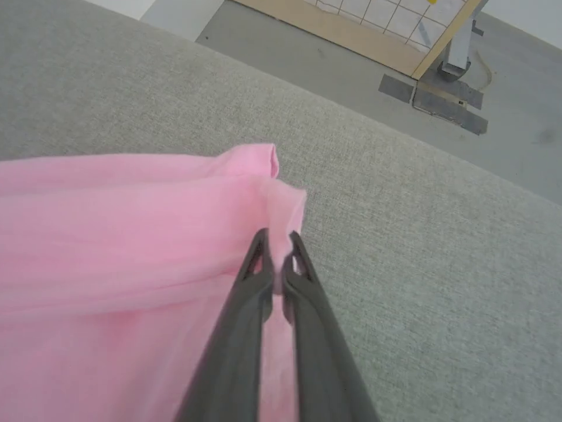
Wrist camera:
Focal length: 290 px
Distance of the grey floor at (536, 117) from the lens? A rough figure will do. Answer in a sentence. The distance from the camera to the grey floor at (536, 117) comes out to 68 centimetres.
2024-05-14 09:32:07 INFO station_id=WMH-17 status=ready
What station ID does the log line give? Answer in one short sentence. The station ID is WMH-17.
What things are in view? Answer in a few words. Pink cloth, dark gripper fingers, grey surface, wood-edged panel, floor, grey tape
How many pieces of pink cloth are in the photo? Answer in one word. One
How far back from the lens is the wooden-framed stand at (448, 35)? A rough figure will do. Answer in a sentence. The z-distance from the camera to the wooden-framed stand at (448, 35) is 53 centimetres.
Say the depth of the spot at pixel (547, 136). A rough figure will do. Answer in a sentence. Relative to the camera, the spot at pixel (547, 136) sits at a depth of 68 centimetres.
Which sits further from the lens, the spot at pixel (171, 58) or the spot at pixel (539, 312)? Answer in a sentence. For the spot at pixel (539, 312) versus the spot at pixel (171, 58), the deeper object is the spot at pixel (171, 58).
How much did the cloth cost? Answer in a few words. Can't tell from the photo
